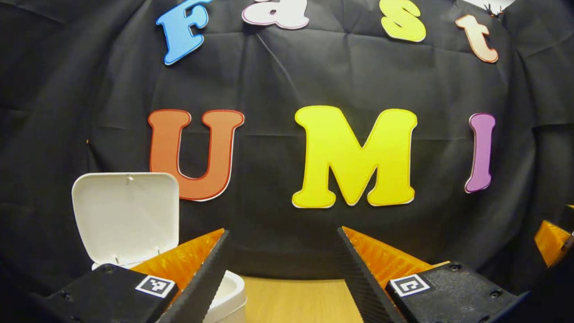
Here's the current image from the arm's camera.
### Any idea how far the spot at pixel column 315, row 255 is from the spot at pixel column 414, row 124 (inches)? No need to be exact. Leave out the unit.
20

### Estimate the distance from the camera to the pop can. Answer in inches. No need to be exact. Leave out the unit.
not in this picture

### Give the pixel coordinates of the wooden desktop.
column 289, row 308

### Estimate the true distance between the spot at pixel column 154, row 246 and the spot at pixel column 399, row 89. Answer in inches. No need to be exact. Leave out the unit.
29

